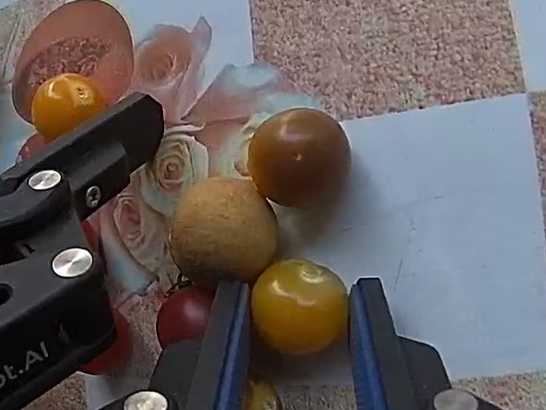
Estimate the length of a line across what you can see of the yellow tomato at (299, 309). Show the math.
Actual span ~ 2.1 cm
Endpoints: (299, 259), (299, 354)
Span in the image = 354 - 259 = 95 px
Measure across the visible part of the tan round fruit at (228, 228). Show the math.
Actual span ~ 2.4 cm
Endpoints: (171, 228), (277, 228)
Span in the image = 277 - 171 = 106 px
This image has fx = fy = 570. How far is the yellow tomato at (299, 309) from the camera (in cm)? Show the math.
Depth = focal length * actual span / span in the image = 570 * 2.1 / 95 = 12.6 cm
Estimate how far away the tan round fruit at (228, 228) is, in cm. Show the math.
Depth = focal length * actual span / span in the image = 570 * 2.4 / 106 = 12.9 cm
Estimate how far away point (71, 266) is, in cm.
8.9
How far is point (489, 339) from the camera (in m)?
0.119
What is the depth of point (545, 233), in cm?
11.7
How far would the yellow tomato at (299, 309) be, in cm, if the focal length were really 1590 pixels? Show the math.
Depth = focal length * actual span / span in the image = 1590 * 2.1 / 95 = 35.1 cm
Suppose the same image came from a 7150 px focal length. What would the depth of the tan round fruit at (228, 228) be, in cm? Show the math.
Depth = focal length * actual span / span in the image = 7150 * 2.4 / 106 = 161.9 cm
